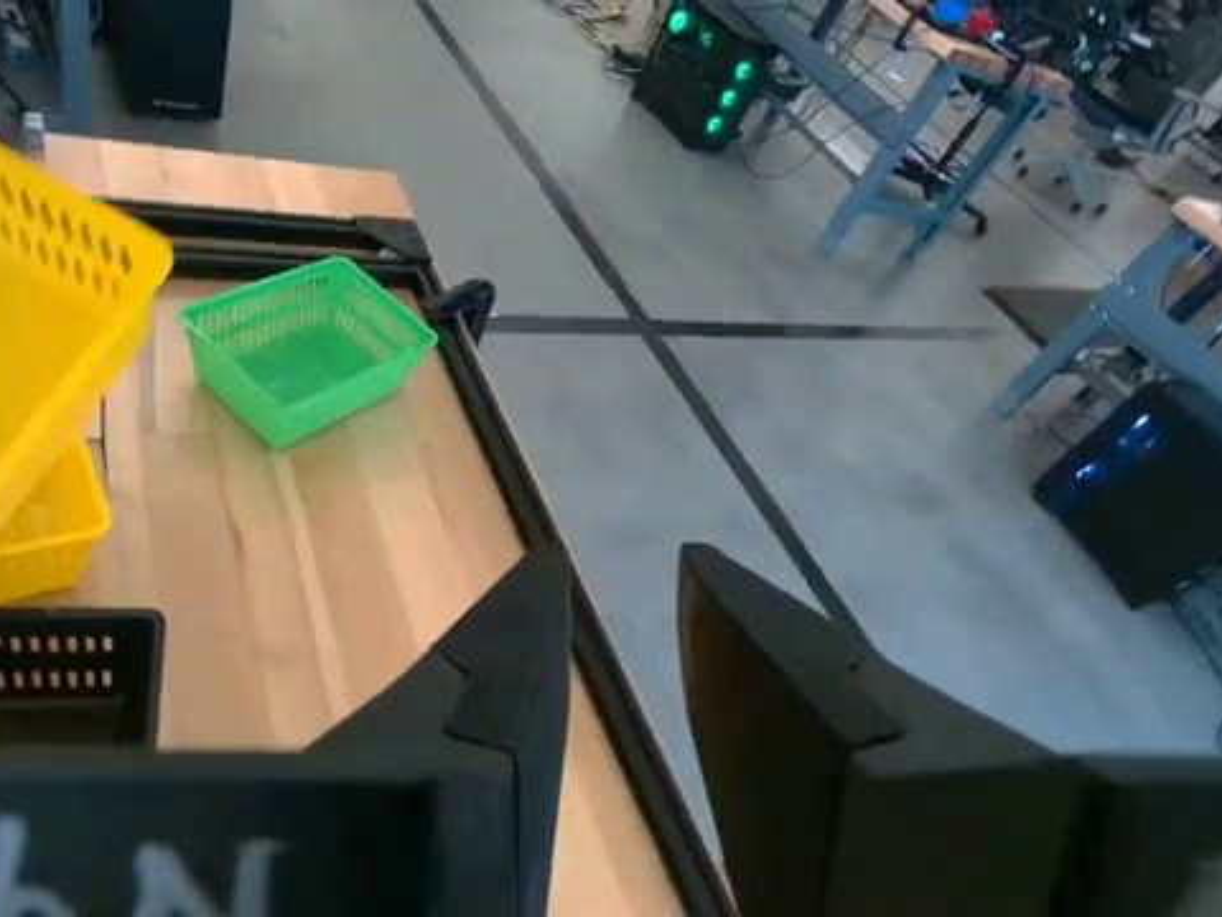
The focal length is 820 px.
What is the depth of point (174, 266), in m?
0.636
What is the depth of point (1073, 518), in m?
2.341
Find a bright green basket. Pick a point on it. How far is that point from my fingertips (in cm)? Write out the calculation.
Where the fingertips would meet: at (619, 589), depth ≈ 10.9 cm
Bright green basket: at (311, 342), depth ≈ 64.1 cm
Forward = object depth - fingertip depth = 64.1 - 10.9 = 53.2 cm
Right of the fingertips ≈ -18.9 cm
Down from the fingertips ≈ -10.2 cm
Straight-line distance = √(forward² + right² + down²) = √(53.2² + (-18.9)² + (-10.2)²) = 57.4 cm
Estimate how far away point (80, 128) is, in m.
1.857
